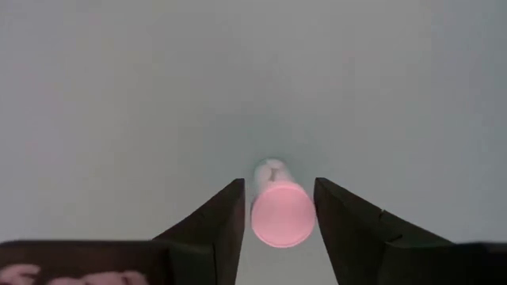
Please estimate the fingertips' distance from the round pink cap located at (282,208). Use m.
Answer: It measures 0.014 m.
